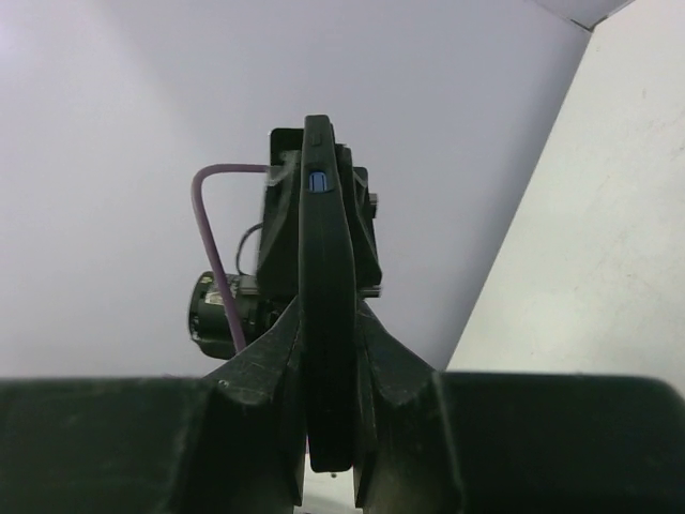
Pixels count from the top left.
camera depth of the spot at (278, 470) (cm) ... 6.5
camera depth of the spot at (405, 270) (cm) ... 76.2
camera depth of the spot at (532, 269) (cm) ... 60.5
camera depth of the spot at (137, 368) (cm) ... 71.6
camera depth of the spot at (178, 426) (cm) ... 3.2
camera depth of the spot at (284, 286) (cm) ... 22.0
